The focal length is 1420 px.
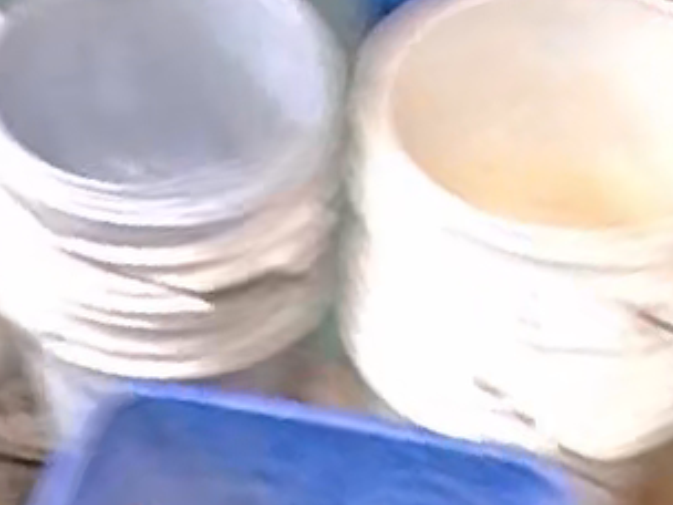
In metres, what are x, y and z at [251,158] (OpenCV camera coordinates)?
(-0.071, -0.077, 1.183)

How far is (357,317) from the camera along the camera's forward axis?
1.33m

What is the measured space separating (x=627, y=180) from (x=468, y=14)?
247 mm

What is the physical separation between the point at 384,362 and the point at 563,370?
0.22m

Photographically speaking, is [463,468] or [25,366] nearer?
[463,468]

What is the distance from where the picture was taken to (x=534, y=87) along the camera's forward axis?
4.439 ft

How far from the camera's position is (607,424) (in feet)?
4.06

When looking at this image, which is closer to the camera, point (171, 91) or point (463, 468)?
point (463, 468)

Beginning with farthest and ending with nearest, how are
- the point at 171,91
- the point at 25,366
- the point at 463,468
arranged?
the point at 25,366
the point at 171,91
the point at 463,468

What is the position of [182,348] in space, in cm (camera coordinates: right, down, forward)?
(-13.8, 8.6, 126.7)

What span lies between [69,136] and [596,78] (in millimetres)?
506

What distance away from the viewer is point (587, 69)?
4.407ft

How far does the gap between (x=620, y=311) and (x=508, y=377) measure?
0.11m

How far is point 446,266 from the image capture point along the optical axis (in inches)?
45.91

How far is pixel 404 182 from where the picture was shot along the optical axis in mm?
1228

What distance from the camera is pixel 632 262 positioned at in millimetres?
1094

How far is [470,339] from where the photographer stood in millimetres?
1169

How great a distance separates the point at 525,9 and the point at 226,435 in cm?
46.0

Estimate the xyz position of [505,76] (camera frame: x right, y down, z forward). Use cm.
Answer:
(15.3, -15.9, 134.2)

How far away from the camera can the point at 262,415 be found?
1.24 m

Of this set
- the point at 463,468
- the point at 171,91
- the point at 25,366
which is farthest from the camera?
the point at 25,366

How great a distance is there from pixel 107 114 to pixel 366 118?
0.965 feet
